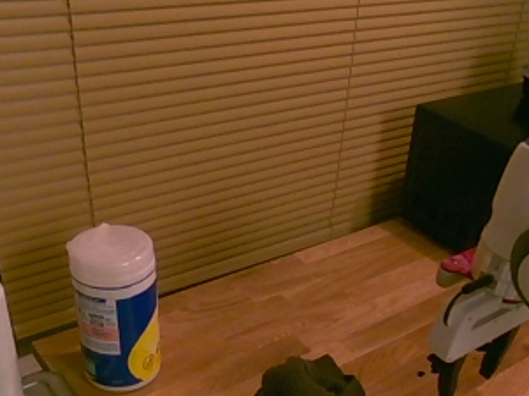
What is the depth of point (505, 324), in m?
0.846
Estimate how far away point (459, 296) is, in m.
0.763
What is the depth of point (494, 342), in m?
0.917
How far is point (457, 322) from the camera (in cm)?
77.2
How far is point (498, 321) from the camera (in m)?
0.827
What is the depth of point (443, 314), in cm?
78.5
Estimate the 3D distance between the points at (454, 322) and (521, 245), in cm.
14.1
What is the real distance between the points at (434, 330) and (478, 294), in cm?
6.3
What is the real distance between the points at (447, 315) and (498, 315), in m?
0.087
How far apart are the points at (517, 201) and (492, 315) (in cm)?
15.0
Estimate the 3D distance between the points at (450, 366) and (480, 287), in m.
0.124
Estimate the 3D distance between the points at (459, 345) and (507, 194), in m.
0.177
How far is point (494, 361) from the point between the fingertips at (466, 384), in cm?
4.8
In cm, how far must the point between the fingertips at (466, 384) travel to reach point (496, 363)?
4.9
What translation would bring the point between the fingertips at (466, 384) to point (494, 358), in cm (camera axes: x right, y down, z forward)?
3.8, -3.4, 0.2
